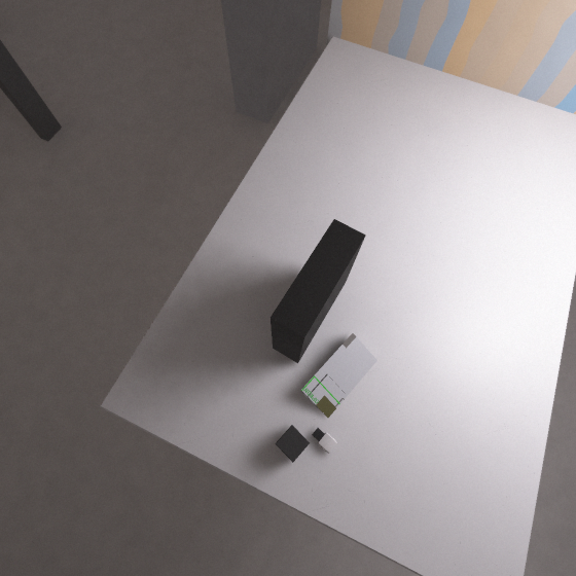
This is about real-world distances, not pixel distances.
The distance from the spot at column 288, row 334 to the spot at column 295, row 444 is 145 mm.
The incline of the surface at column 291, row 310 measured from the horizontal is 0°.
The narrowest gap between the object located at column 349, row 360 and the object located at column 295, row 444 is 40 mm.
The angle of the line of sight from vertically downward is 22°.
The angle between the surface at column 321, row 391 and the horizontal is 22°.
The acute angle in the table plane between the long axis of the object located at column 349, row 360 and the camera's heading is 40°.
